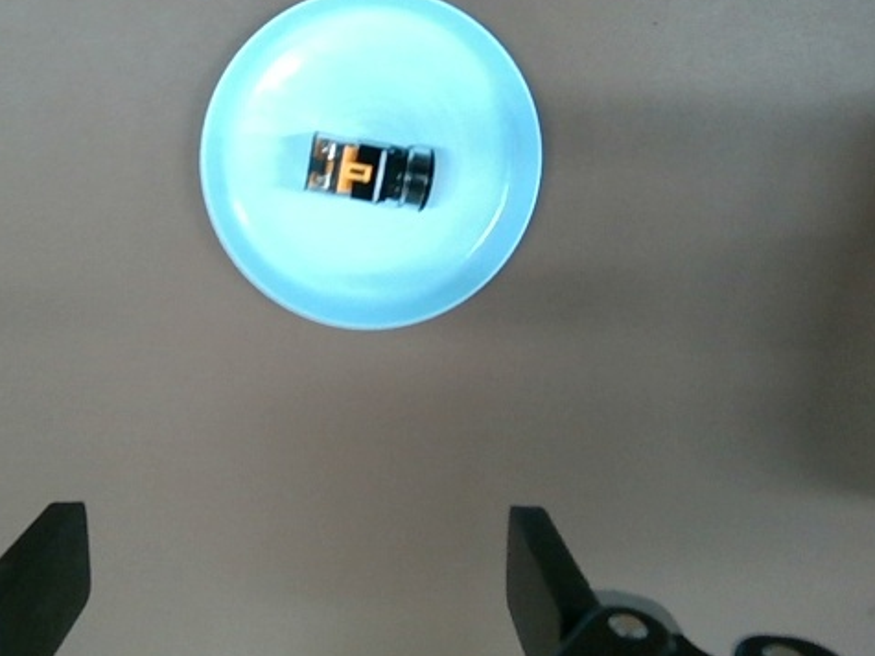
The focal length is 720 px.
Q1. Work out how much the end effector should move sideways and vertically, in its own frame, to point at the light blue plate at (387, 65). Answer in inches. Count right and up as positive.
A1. [1.3, 6.1]

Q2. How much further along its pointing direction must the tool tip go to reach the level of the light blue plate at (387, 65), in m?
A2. 0.237

